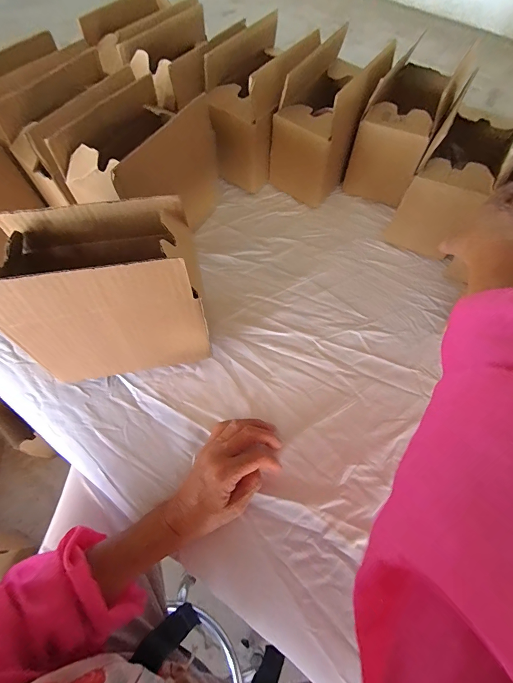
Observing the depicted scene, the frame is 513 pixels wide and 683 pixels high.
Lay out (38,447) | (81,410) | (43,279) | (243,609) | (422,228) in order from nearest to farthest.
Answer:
(43,279) → (243,609) → (81,410) → (422,228) → (38,447)

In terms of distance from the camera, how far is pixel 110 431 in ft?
1.22

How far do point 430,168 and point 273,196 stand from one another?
23.6 cm

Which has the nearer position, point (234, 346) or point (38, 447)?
point (234, 346)

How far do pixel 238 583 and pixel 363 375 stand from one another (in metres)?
0.26

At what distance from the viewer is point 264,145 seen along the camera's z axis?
18.51 inches

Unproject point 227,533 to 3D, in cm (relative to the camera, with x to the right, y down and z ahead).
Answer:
(-3.0, 19.9, 34.0)

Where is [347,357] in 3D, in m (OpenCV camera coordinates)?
(0.114, 0.019, 0.408)

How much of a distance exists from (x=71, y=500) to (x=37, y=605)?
235 mm

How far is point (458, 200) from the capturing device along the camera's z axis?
37.5 centimetres

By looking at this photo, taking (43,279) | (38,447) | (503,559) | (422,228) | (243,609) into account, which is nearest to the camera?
(503,559)

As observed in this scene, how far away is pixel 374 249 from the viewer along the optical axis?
0.49 metres

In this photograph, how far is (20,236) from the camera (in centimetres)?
31.1

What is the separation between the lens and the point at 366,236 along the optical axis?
1.661ft

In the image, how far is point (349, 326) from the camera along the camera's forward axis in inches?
16.80

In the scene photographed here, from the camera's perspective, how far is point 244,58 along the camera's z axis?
0.49 m

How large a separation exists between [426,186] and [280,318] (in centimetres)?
23.6

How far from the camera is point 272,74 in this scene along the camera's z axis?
1.365 feet

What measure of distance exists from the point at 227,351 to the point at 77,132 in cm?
29.5

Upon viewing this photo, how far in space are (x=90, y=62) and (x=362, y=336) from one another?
50.9 cm

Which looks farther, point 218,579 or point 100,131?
point 100,131

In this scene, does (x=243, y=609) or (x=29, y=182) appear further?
(x=29, y=182)

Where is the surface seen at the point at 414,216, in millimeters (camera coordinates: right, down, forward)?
(209, -165, 431)
